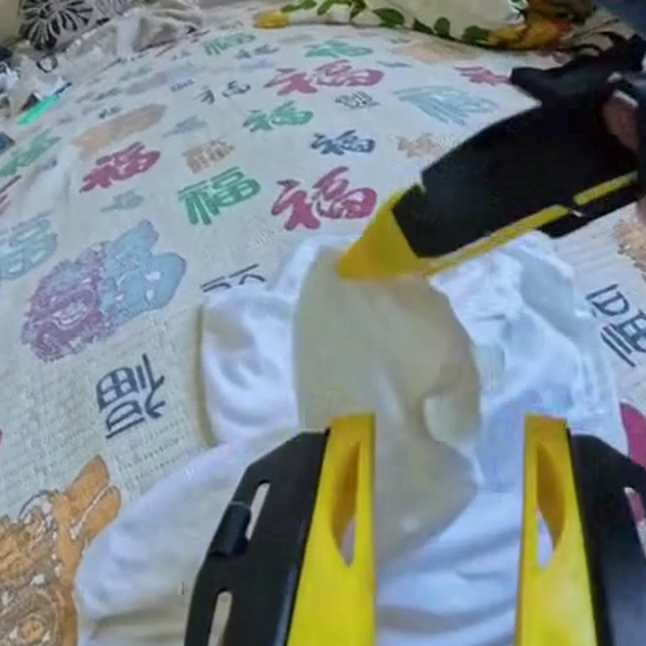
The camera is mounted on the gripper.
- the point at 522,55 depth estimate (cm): 95.0
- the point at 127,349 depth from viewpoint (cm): 39.8
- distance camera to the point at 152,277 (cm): 46.0
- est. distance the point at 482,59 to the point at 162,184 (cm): 75.0
